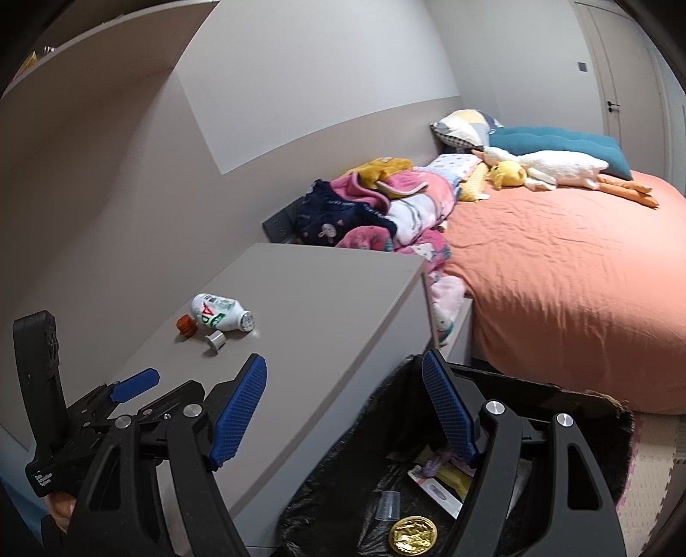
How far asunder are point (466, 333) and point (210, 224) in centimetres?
78.1

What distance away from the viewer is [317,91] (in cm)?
75.3

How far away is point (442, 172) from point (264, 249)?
979mm

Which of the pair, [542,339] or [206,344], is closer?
[206,344]

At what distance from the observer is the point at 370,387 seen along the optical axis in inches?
13.20

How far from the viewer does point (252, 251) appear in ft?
2.207

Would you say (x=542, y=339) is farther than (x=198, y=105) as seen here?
Yes

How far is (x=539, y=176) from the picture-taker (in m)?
0.998

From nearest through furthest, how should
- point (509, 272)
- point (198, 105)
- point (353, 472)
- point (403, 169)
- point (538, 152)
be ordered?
point (353, 472)
point (198, 105)
point (509, 272)
point (403, 169)
point (538, 152)

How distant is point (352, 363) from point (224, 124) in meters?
0.675

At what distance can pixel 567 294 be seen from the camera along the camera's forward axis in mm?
552

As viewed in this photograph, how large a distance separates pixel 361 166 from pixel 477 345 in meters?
0.776

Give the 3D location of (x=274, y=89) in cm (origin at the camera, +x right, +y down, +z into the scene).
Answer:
(-22.1, -62.3, 62.8)

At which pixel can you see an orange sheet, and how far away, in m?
[558,274], 0.609 m

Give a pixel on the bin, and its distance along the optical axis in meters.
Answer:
(558, 399), 0.234 meters

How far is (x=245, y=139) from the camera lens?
61.2 centimetres

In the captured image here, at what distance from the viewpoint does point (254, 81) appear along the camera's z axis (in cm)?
57.0

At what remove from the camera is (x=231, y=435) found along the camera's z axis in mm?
75

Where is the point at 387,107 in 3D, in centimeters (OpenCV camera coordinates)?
(21.4, -89.7, 106.9)

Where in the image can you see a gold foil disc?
(413,534)

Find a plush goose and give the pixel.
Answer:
(558, 169)
